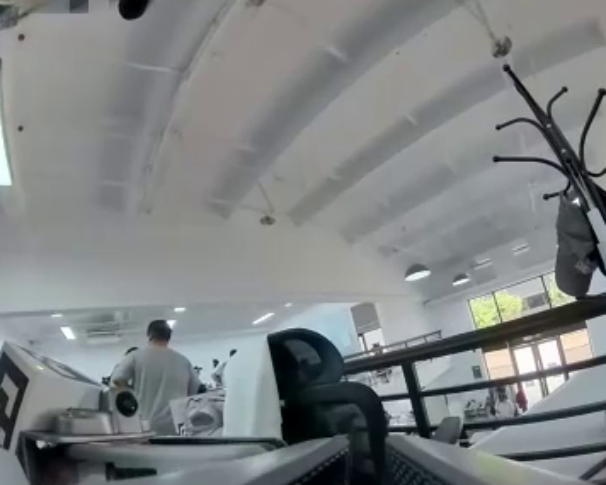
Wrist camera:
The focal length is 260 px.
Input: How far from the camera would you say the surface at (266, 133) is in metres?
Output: Estimated at 3.02 metres.
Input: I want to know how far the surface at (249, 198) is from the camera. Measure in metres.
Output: That's 3.82 metres.
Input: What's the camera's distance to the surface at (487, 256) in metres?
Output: About 5.06 metres from the camera.
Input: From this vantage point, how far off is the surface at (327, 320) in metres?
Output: Maybe 5.51 metres.
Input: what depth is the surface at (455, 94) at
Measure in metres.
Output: That's 2.73 metres.
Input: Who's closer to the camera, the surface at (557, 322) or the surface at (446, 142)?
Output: The surface at (557, 322) is nearer.
